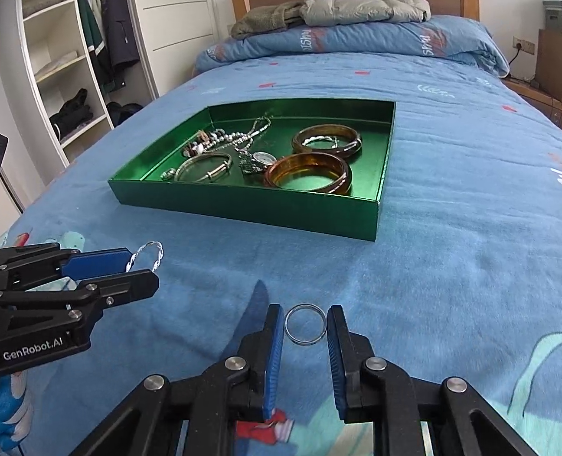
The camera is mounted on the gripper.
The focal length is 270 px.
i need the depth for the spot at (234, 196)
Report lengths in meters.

0.201 meters

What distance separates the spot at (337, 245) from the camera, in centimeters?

17.8 centimeters

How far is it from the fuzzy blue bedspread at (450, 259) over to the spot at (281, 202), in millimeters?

124 millimeters

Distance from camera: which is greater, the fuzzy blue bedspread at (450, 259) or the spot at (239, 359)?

The fuzzy blue bedspread at (450, 259)

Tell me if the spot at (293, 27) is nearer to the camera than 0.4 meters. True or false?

False

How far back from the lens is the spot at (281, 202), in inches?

7.3 inches

